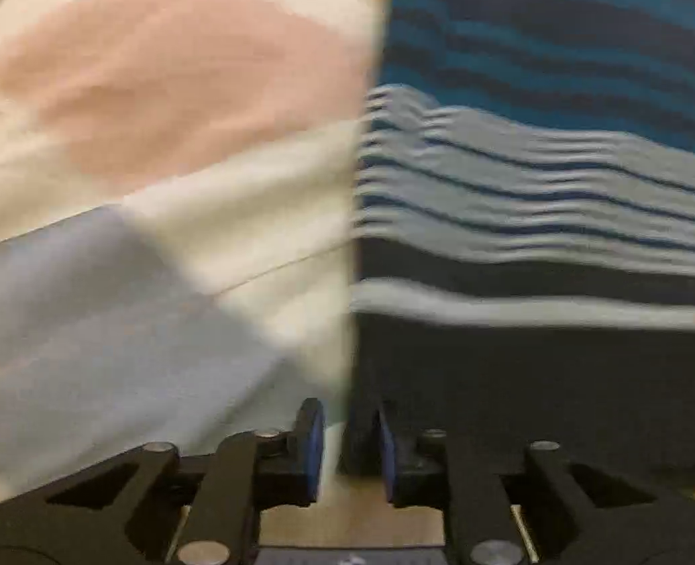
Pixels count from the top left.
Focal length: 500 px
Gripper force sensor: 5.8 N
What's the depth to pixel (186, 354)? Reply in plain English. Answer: The camera is separated from pixel (186, 354) by 6.5 inches.
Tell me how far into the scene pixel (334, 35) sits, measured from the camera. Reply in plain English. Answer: The camera is separated from pixel (334, 35) by 8.0 inches.
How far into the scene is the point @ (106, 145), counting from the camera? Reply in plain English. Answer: The camera's distance to the point @ (106, 145) comes out to 7.1 inches.
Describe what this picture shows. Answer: A dark two-fingered gripper is held over a striped cloth in black, blue and grey, which lies beside a pale fabric with peach and grey patches.
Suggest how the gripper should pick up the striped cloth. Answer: Pinch an edge and lift gently
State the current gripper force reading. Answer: 5.8 N
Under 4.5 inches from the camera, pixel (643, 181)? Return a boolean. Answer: False
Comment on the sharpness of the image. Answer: The image is soft and somewhat blurry.
